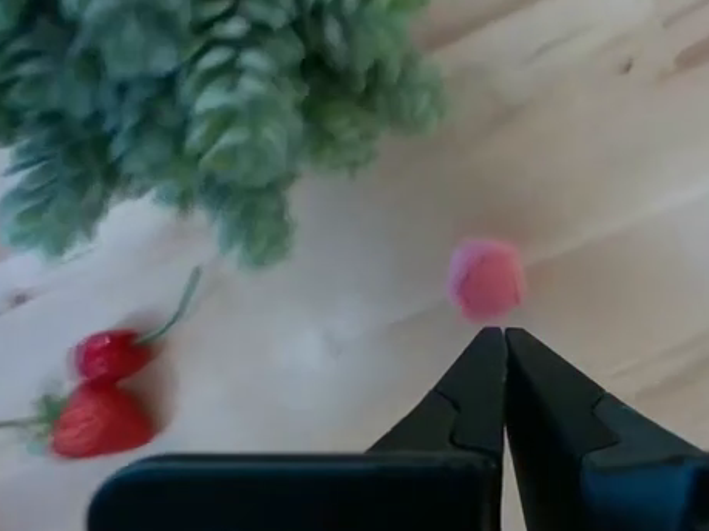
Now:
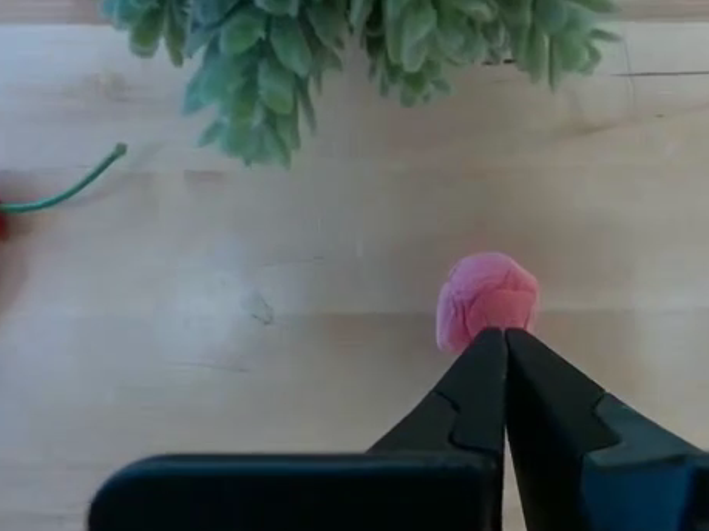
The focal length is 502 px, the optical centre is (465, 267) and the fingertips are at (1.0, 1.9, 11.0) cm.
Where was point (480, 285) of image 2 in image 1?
[472, 273]
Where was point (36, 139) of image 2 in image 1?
[144, 284]
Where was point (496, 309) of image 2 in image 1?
[489, 287]
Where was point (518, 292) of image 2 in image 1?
[500, 268]
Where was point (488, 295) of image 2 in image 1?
[480, 279]
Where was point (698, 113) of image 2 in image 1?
[594, 60]
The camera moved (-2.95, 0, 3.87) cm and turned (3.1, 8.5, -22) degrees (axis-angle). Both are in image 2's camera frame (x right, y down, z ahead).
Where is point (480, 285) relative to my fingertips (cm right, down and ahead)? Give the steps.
Match in image 1: (472, 273)
Lens distortion: small
Corrected for the turn = (472, 273) rotated by (-3.1, -8.5, 22) degrees = (391, 288)
Parallax in x = 391 - 480 = -89 px
Pixels from centre = 391 - 465 = -74 px
Depth = (focal length * move right - pixels from centre * move ahead) / parallax = (502 * (-2.95) - (-74) * 3.87) / (-89) = (-1480.9 - (-286.38)) / (-89) = -1194.52 / (-89) = 13.4 cm
Right of the camera = (x - centre x) * depth / focal length = (480 - 465) * 13.4 / 502 = 0.4 cm
Down from the camera = (y - centre y) * depth / focal length = (285 - 267) * 13.4 / 502 = 0.5 cm
Offset = (right, down, depth) - fingertips = (0.4, 0.5, 13.4) - (1.0, 1.9, 11.0) = (-0.6, -1.4, 2.4) cm
Between the fingers? no
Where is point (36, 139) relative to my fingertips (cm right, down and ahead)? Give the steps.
Match in image 1: (144, 284)
Lens distortion: small
Corrected for the turn = (144, 284) rotated by (-3.1, -8.5, 22) degrees = (45, 164)
Parallax in y = 164 - 139 = 25 px
Pixels from centre = 164 - 267 = -103 px
Depth = (focal length * move down - pixels from centre * move ahead) / parallax = (502 * 0 - (-103) * 3.87) / 25 = (0 - (-398.61)) / 25 = 398.61 / 25 = 15.9 cm
Right of the camera: about -13.8 cm
Down from the camera: about -4.1 cm
Offset = (right, down, depth) - fingertips = (-13.8, -4.1, 15.9) - (1.0, 1.9, 11.0) = (-14.8, -6.0, 4.9) cm
Between the fingers? no
